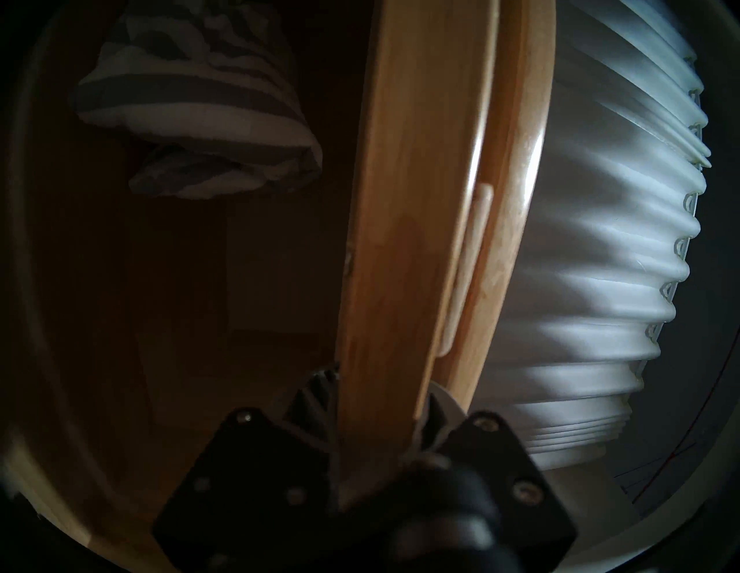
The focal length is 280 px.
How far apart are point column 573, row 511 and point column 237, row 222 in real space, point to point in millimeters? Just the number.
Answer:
2102
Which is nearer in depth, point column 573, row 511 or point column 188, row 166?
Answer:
point column 188, row 166
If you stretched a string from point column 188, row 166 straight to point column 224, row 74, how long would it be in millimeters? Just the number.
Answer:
55
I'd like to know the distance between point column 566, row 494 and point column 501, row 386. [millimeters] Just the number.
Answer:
961
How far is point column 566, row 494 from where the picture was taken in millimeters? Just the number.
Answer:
1328
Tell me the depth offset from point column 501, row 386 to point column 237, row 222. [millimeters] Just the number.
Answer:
-859
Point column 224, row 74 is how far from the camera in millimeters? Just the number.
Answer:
116
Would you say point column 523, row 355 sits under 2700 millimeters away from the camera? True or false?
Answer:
True
